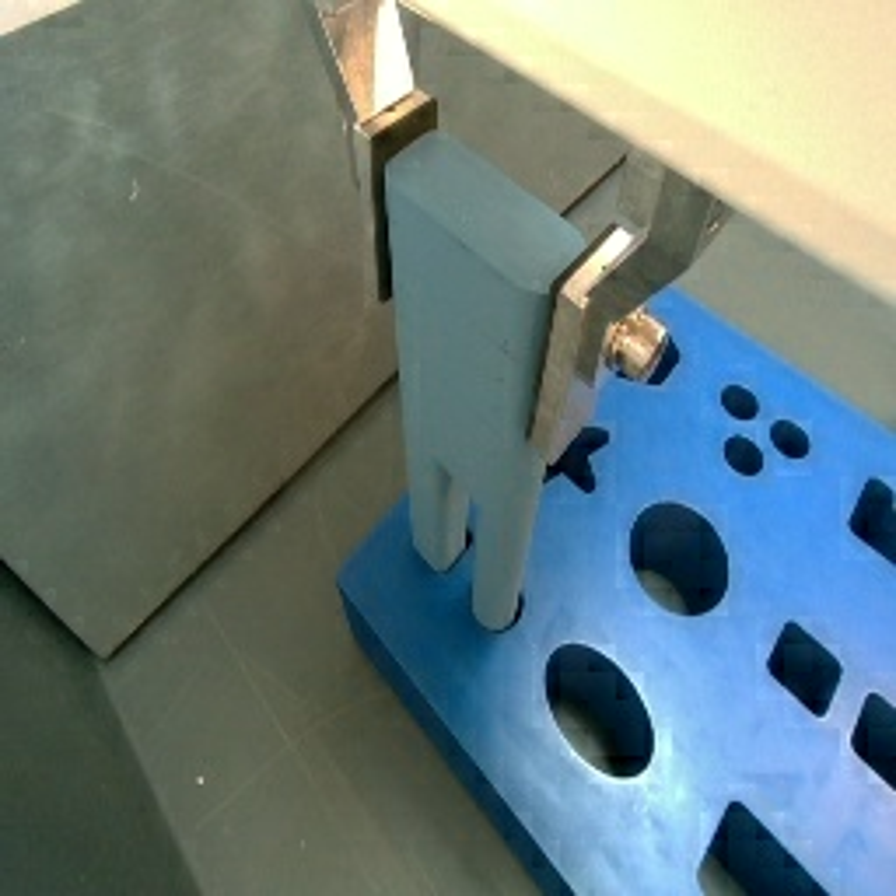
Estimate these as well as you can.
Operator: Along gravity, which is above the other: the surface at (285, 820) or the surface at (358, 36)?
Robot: surface at (358, 36)
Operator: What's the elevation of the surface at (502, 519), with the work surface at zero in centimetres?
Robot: 12.2
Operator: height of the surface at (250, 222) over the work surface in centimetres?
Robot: 8.7
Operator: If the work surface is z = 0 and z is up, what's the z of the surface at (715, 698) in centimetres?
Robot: 4.8
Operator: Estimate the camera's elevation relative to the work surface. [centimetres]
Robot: 26.7
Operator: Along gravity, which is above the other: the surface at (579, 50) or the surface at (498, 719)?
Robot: surface at (579, 50)
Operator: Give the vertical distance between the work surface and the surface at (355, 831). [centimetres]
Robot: 0.0
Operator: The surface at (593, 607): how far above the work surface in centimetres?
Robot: 4.8
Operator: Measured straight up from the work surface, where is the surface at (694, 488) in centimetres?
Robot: 4.8
